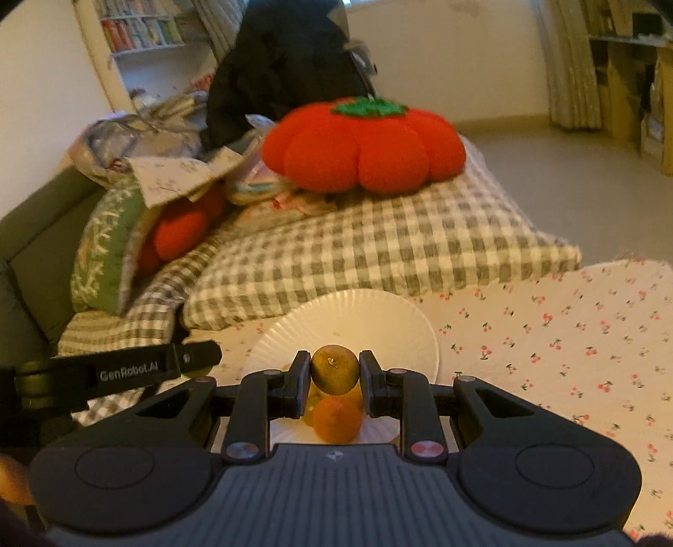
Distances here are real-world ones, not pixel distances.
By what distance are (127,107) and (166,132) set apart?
1.868ft

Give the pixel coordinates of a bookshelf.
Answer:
[142,30]

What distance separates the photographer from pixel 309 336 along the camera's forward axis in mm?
369

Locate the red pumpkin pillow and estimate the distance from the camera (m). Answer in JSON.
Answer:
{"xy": [361, 145], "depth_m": 0.433}

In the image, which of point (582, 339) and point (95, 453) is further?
point (582, 339)

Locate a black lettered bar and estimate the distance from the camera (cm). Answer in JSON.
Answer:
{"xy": [139, 370], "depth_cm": 12.0}

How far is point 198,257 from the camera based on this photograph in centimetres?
61.0

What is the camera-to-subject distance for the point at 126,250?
50.1cm

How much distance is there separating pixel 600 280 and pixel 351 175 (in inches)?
15.02

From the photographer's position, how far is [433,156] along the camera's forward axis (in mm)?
437

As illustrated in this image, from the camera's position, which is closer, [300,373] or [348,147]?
[300,373]

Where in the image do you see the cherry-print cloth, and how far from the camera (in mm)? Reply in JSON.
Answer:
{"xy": [567, 328], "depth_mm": 273}

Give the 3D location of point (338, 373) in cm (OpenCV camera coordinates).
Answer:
(0.2, 3.5, 12.3)

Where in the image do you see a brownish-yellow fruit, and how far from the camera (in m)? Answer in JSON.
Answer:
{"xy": [335, 374], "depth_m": 0.123}

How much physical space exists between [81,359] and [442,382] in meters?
0.297

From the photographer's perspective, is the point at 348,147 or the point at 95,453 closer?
the point at 95,453

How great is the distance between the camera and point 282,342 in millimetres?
365

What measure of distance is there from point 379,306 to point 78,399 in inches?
11.99

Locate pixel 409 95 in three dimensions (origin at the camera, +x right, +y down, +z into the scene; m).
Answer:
(0.525, -1.329, 1.849)

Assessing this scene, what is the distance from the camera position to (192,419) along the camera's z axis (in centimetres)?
6.4

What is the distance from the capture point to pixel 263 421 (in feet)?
0.221

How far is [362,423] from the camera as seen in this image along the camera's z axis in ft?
0.847
